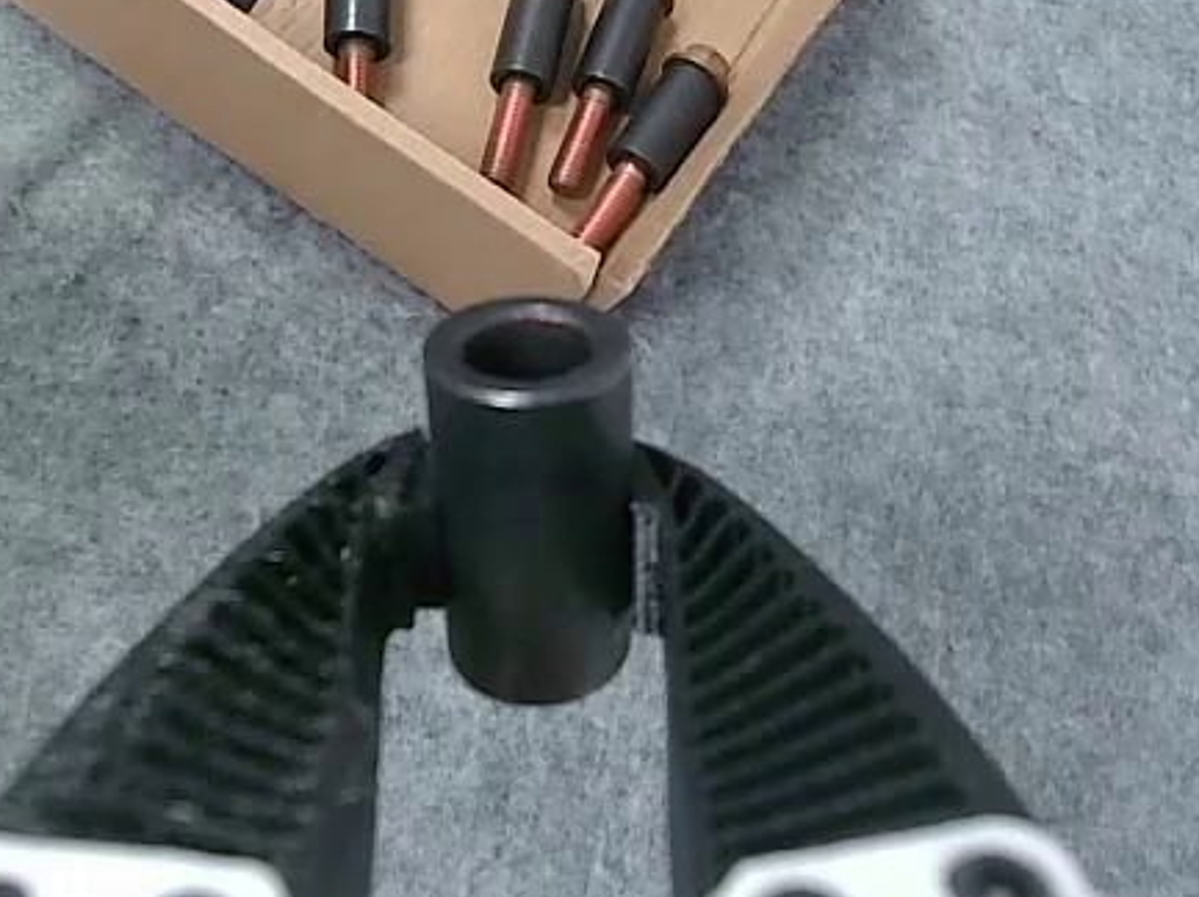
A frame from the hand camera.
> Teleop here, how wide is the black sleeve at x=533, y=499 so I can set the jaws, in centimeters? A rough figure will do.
2 centimeters
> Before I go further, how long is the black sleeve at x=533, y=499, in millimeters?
43 millimeters
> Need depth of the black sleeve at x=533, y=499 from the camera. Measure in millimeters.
120 millimeters
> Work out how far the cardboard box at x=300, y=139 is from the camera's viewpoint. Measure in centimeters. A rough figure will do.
29 centimeters
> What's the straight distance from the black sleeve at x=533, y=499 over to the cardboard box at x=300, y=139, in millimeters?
189 millimeters
